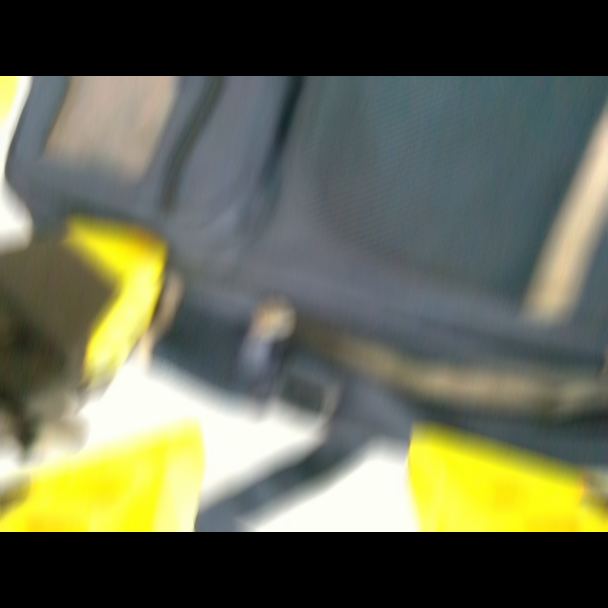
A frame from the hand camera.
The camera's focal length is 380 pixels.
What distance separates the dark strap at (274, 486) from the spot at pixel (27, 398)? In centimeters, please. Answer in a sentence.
My estimate is 14.8 centimetres.
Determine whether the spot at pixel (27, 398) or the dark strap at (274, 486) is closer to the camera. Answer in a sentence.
It's the spot at pixel (27, 398).
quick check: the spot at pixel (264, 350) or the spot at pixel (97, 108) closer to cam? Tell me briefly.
The spot at pixel (264, 350), it seems.
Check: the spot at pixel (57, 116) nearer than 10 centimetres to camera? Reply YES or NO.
NO
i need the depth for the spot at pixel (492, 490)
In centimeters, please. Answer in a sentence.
Its depth is about 7.2 centimetres.
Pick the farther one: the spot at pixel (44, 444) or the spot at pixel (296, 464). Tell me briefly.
the spot at pixel (296, 464)
